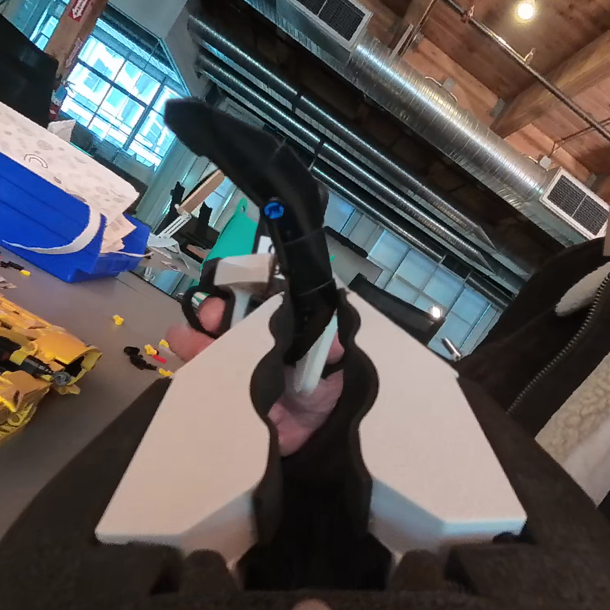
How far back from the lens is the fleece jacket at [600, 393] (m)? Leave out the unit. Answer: 0.251
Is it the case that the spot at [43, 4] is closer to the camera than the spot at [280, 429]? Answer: nope
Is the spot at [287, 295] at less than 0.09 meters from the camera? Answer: nope
